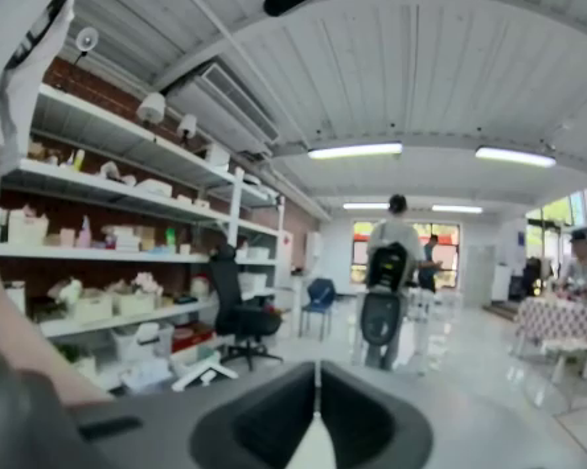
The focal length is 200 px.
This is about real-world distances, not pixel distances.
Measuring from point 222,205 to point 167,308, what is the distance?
171.6 cm

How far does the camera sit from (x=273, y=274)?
291.7cm

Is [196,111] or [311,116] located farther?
[311,116]

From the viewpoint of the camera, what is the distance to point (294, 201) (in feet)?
16.176

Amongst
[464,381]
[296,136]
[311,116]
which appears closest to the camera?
[464,381]

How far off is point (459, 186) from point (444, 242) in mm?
2270

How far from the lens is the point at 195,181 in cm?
214.0

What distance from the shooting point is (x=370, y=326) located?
1382 mm

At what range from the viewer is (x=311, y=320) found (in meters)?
3.231

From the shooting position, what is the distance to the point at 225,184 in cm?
220.6

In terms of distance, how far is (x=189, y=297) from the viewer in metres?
1.648

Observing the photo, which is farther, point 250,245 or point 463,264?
point 463,264

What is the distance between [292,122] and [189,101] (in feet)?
3.740

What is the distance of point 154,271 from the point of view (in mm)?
1836

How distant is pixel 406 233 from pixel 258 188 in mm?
1828

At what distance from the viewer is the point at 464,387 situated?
1010 millimetres

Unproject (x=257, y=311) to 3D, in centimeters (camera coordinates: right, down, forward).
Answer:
(-28.8, 57.8, 143.5)

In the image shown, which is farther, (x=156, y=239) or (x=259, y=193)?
(x=259, y=193)

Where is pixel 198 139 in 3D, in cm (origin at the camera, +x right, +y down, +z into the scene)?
(-119.9, -121.7, 236.4)

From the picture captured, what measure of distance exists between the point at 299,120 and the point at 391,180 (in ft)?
7.765

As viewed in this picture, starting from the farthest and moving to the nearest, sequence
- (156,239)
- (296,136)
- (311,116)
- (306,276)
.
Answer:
(306,276)
(296,136)
(311,116)
(156,239)

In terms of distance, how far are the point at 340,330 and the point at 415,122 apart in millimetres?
3157

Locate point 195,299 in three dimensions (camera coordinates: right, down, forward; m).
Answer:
(-0.907, 0.561, 1.661)
